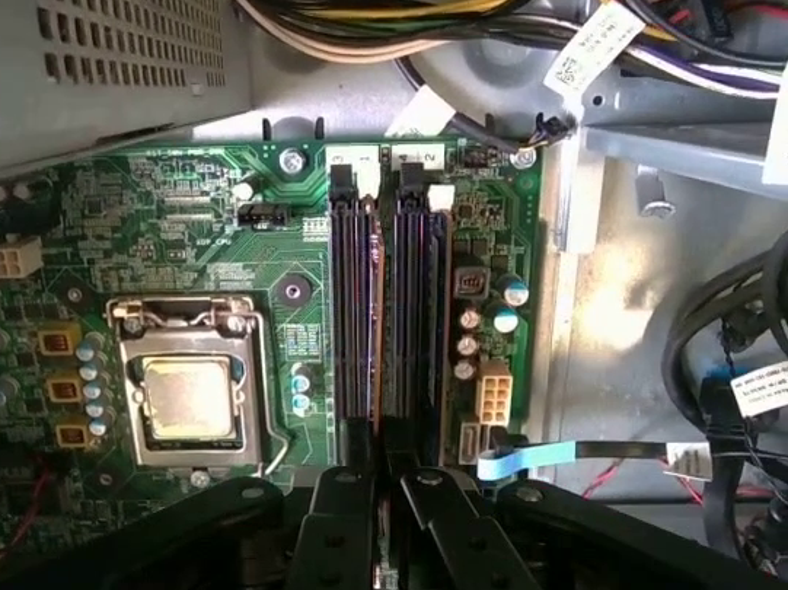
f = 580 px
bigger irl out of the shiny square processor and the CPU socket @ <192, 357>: the CPU socket
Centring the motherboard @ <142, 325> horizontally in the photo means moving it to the right.
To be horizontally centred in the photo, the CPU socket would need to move right.
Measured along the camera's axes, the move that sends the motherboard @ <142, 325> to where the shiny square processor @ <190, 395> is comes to 0.016 metres right, 0.025 metres down and 0.004 metres forward.
